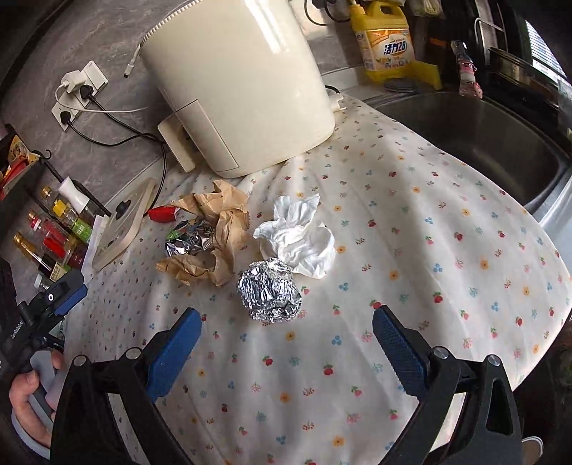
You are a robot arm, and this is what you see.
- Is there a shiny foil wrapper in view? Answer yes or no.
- Yes
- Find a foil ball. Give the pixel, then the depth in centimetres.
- 270,295, 14 cm
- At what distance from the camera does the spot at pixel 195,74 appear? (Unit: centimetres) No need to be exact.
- 17 cm
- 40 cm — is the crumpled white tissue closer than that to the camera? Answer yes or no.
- Yes
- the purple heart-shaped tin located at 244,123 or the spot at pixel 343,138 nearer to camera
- Not in frame
